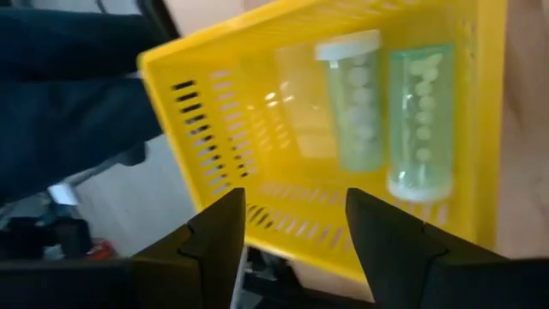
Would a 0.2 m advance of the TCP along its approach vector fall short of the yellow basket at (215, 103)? No.
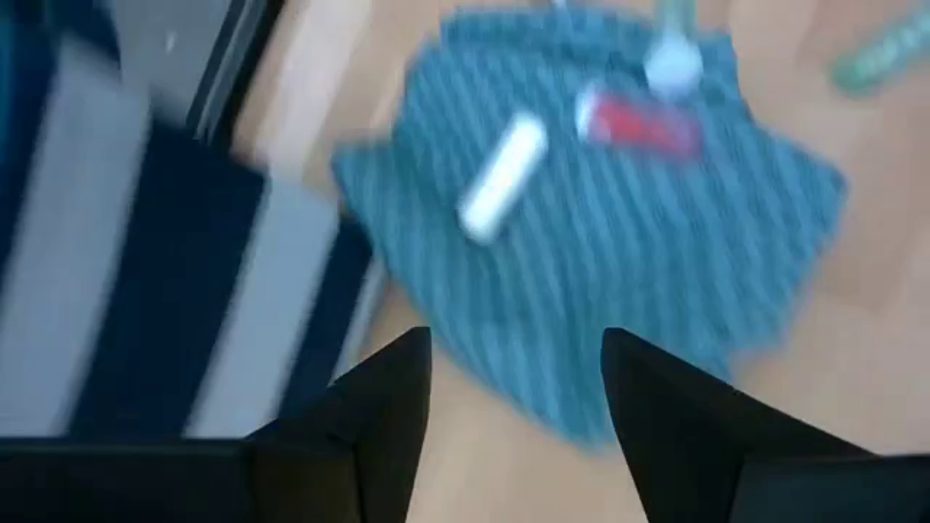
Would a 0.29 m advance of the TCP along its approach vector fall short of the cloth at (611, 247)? No.
